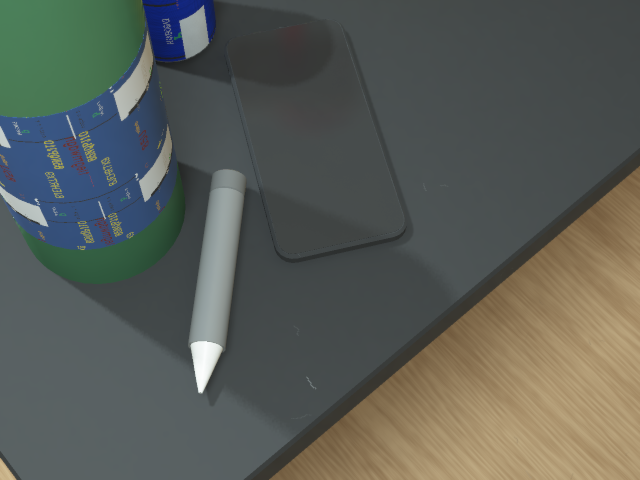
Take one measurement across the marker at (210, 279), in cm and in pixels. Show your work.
Physical size ≈ 1.8 cm
Edge pixels: (197, 278), (233, 283)
Size in the image = sqrt((233 - 197)^2 + (283 - 278)^2) = 36 px
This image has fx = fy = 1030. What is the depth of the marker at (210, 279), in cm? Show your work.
Depth = focal length * physical size / size in the image = 1030 * 1.8 / 36 = 51.5 cm
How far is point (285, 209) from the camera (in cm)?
55.2
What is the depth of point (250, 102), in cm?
58.4
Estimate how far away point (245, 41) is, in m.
0.603
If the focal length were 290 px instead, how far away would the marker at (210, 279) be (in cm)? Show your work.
Depth = focal length * physical size / size in the image = 290 * 1.8 / 36 = 14.5 cm
